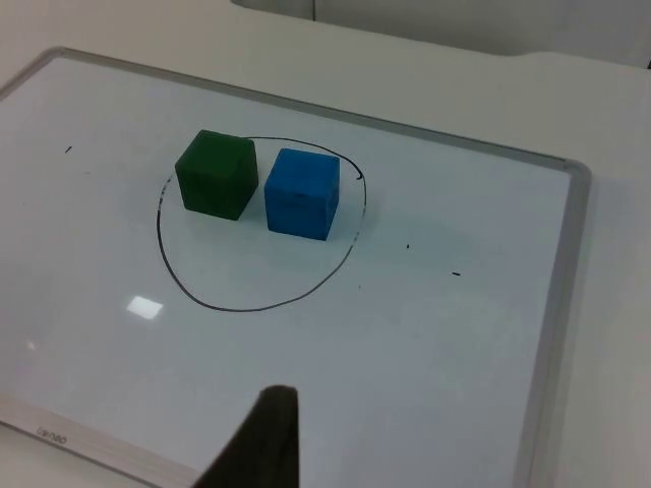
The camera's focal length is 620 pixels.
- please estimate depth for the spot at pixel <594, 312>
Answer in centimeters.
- 46.2 centimeters
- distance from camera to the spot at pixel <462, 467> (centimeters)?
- 37.7 centimeters
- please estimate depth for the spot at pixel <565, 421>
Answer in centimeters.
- 40.2 centimeters
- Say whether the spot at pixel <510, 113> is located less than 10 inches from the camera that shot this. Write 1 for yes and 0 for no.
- 0
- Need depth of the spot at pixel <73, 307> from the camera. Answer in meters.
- 0.456 meters
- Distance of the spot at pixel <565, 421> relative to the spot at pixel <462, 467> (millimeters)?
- 79 millimeters
